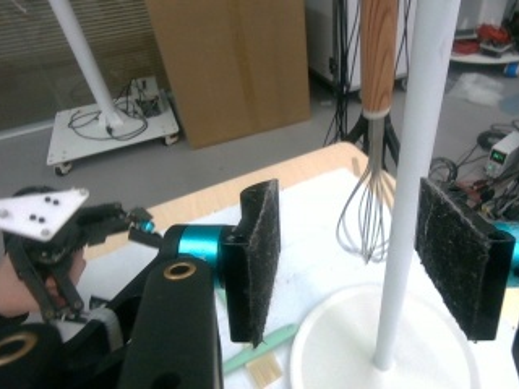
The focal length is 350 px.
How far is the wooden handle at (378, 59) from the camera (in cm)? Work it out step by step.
Physical span ≈ 1.7 cm
Edges: (362, 59), (393, 59)
Span in pixels = 393 - 362 = 31 px
Depth = focal length * physical span / span in pixels = 350 * 1.7 / 31 = 19.2 cm
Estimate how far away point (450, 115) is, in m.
2.101
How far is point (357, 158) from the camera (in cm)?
73.4
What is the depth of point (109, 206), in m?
0.405
